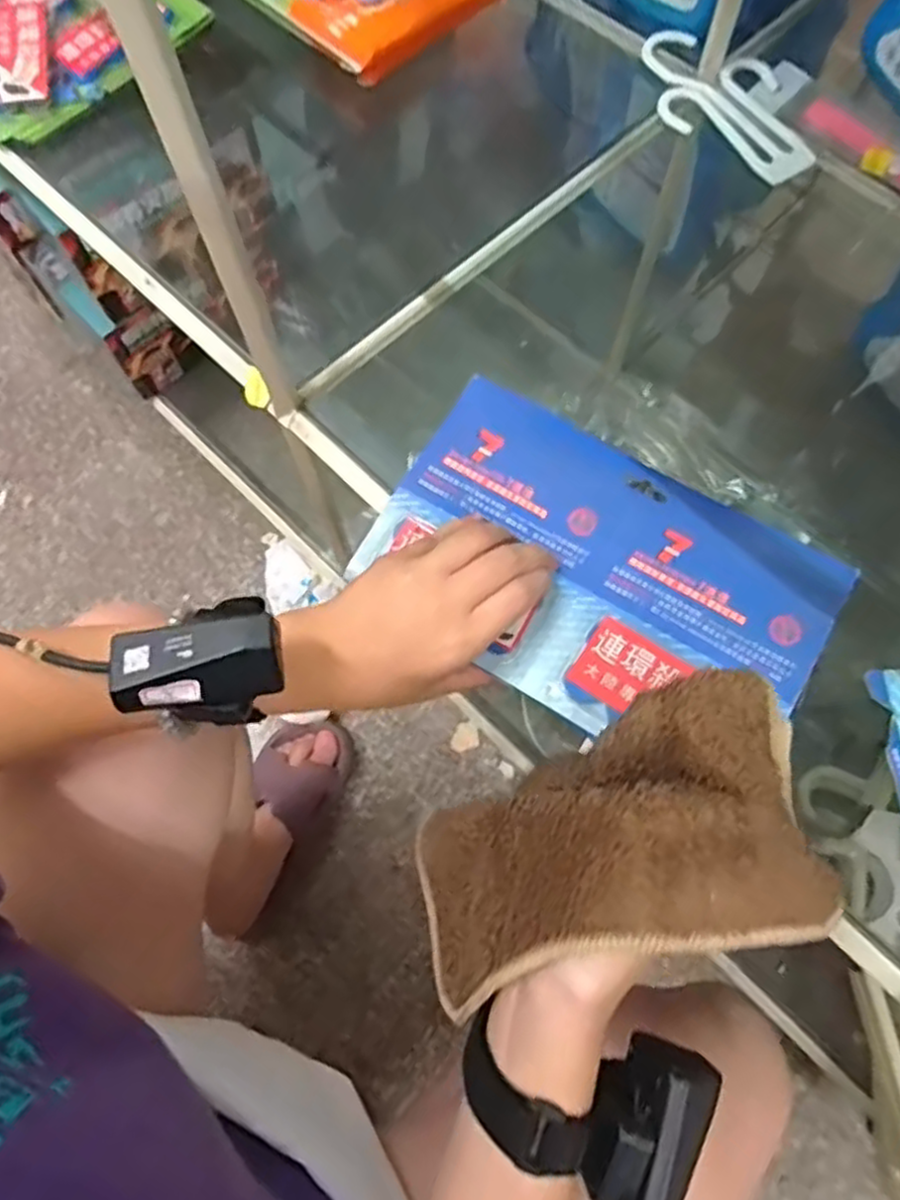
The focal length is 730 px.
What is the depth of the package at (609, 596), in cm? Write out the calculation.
Endpoints: (397, 484), (802, 694)
Physical size ≈ 24.6 cm
Apparent size = √((802 - 397)² + (694 - 484)²) = 456 px
Distance = focal length × physical size / apparent size = 730 × 24.6 / 456 = 39.4 cm
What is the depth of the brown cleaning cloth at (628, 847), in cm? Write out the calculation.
Endpoints: (434, 978), (841, 881)
Physical size ≈ 19.1 cm
Apparent size = √((841 - 434)² + (978 - 881)²) = 418 px
Distance = focal length × physical size / apparent size = 730 × 19.1 / 418 = 33.4 cm
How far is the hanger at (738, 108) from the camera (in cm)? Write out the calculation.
Endpoints: (640, 56), (816, 157)
Physical size ≈ 14.4 cm
Apparent size = √((816 - 640)² + (157 - 56)²) = 203 px
Distance = focal length × physical size / apparent size = 730 × 14.4 / 203 = 51.8 cm
